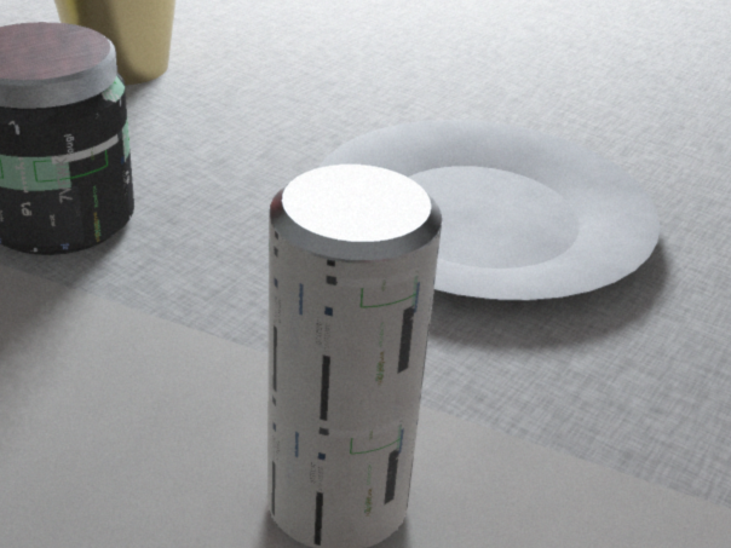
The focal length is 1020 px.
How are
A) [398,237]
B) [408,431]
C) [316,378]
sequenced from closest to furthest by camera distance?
[398,237]
[316,378]
[408,431]

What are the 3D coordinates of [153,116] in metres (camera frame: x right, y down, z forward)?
(-0.134, -0.099, 0.645)

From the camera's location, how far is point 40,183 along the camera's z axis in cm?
48.3

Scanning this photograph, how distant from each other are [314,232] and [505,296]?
205 millimetres

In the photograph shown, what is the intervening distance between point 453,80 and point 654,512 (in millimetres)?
400

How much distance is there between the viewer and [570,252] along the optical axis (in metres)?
0.534

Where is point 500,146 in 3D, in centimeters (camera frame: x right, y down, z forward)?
(8.1, -7.7, 61.7)

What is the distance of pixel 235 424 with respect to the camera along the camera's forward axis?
0.421 meters

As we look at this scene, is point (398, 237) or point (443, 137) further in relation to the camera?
point (443, 137)

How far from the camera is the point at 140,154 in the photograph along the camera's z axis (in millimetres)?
604

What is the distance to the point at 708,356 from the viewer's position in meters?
0.477

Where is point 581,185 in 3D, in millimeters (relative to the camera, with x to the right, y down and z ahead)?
(124, -51, 586)

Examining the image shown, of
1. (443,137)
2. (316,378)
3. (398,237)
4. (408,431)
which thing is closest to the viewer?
(398,237)

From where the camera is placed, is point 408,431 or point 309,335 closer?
point 309,335

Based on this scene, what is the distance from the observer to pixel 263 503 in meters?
0.386

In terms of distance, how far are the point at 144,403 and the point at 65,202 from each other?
12.2 centimetres

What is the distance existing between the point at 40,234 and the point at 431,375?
0.668ft

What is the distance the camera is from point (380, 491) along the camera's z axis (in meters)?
0.351

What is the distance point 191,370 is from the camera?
0.446 meters

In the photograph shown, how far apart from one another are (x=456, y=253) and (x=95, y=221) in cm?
18.4

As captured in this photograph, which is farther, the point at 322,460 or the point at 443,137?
the point at 443,137

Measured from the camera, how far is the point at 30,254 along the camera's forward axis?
51.2 cm

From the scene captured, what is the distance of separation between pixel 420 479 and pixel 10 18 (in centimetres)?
53.6
